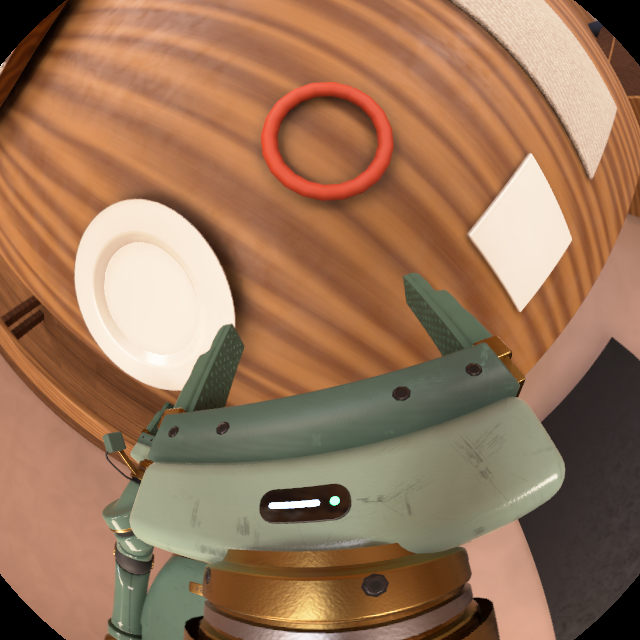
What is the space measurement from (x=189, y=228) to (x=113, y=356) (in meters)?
0.24

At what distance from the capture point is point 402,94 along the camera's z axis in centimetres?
16.4

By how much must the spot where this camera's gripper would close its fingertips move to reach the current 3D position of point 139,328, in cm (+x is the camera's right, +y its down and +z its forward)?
(-24.6, 1.6, 12.1)

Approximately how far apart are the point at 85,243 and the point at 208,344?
0.712 ft

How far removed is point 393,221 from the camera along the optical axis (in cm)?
23.0

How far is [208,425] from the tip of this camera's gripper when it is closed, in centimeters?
10.1

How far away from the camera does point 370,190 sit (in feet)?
0.71

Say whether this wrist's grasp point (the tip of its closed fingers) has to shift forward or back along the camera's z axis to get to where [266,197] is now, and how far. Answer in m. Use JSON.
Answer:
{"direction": "forward", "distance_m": 0.064}

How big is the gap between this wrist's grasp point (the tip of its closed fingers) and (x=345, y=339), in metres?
0.15

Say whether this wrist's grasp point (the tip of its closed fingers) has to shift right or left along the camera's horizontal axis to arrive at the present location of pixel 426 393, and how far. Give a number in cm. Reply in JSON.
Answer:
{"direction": "right", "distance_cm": 2.7}

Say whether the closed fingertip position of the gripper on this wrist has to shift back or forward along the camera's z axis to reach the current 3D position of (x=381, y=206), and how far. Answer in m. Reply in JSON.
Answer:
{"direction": "forward", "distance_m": 0.071}

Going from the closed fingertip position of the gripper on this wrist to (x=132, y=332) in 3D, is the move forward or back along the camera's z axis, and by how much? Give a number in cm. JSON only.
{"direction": "forward", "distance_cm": 12.4}

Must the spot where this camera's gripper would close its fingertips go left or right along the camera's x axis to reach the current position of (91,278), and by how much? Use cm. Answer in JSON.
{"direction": "left", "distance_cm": 30.1}

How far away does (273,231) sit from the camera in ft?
0.77

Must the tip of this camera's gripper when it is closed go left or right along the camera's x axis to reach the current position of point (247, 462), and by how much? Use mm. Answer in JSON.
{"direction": "left", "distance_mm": 17}

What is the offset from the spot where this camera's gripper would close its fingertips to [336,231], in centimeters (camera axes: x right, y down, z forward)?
(1.7, -8.4, 8.2)

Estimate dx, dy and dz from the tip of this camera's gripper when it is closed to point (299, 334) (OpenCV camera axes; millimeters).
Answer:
(-23, 22, 137)

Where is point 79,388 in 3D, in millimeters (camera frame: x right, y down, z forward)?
(-2205, 628, 1424)

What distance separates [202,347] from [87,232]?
21.6 cm

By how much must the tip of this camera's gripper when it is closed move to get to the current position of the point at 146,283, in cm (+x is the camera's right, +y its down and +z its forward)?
(-21.0, -4.0, 9.3)
